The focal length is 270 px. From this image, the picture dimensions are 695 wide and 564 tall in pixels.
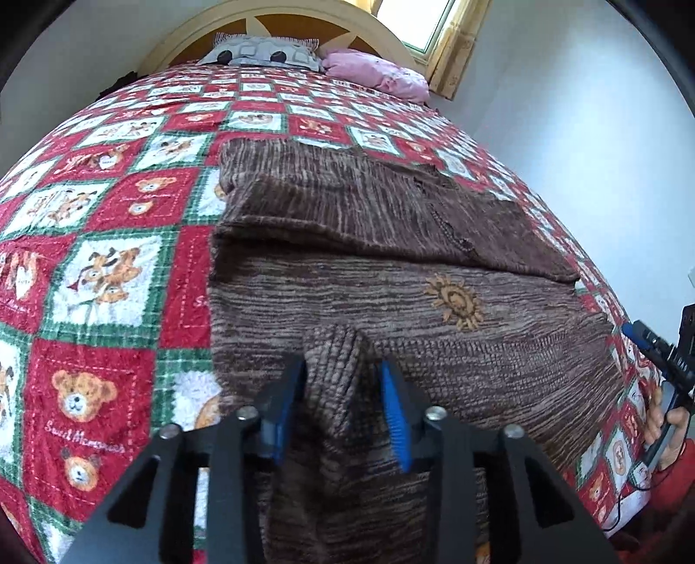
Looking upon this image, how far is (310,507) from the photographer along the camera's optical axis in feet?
0.256

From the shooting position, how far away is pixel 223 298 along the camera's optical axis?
130 mm

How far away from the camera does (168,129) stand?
25.5 centimetres

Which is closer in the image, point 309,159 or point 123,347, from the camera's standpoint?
point 123,347

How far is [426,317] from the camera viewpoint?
167mm

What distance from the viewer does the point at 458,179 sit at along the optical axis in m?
0.402

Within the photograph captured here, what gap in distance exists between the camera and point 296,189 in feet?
0.607

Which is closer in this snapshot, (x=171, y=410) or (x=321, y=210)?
(x=171, y=410)

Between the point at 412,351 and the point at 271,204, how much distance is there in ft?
0.413

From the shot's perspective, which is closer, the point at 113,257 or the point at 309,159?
the point at 113,257

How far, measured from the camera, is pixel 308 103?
0.476m

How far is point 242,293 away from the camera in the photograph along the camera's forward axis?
13.7cm

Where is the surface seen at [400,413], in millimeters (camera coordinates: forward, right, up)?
(78, 20, -38)

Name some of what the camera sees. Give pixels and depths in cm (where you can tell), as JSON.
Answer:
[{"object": "red sleeve", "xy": [673, 487]}, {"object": "orange sun motif", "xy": [454, 301], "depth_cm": 18.6}, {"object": "quilted bed", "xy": [100, 277]}, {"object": "brown knitted sweater", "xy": [391, 313], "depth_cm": 16.1}]

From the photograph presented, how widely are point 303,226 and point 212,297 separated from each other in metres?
0.068

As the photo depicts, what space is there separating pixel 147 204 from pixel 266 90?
58.1cm

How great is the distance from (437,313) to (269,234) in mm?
120

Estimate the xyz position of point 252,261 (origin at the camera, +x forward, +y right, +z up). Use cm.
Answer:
(15.0, -5.1, 2.0)
